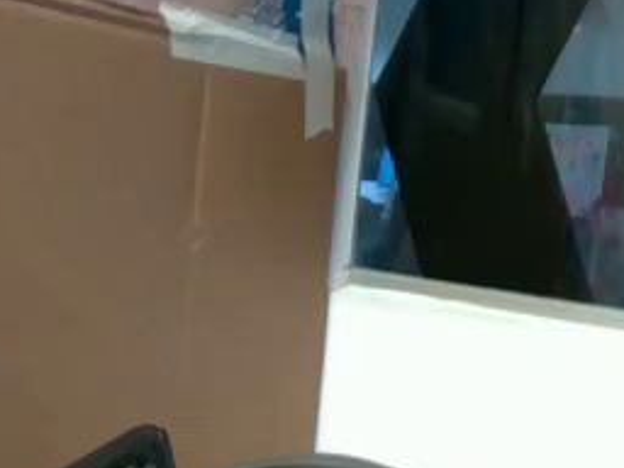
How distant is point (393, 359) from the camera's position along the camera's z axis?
888 mm

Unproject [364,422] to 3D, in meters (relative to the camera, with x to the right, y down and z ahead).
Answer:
(0.062, 0.211, 0.907)

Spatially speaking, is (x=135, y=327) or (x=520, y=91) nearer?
(x=135, y=327)

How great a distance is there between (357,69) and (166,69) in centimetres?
27.9

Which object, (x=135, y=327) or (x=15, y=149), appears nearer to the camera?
(x=15, y=149)

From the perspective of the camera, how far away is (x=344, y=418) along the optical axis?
92.1cm

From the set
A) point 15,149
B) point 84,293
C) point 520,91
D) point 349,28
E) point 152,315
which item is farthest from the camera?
point 349,28

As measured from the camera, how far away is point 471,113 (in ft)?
2.806

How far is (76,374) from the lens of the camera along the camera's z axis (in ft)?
2.173

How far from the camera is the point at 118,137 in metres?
0.663

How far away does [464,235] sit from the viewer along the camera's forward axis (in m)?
0.863

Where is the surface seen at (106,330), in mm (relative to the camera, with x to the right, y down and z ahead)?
(-156, 75, 680)

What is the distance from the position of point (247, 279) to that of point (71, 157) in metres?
0.228

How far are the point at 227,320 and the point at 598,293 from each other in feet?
1.203

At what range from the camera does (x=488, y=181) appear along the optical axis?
2.773 ft

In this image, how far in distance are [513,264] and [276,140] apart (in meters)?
0.278

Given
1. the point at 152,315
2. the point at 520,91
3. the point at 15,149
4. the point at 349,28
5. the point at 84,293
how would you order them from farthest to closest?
the point at 349,28, the point at 520,91, the point at 152,315, the point at 84,293, the point at 15,149

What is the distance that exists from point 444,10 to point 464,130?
139 millimetres

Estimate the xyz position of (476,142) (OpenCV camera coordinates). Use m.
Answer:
(0.181, -0.100, 0.853)

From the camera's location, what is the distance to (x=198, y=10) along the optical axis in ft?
2.357

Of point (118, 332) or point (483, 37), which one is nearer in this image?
point (118, 332)

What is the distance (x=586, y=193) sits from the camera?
78.2 centimetres

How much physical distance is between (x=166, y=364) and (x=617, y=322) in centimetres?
42.6
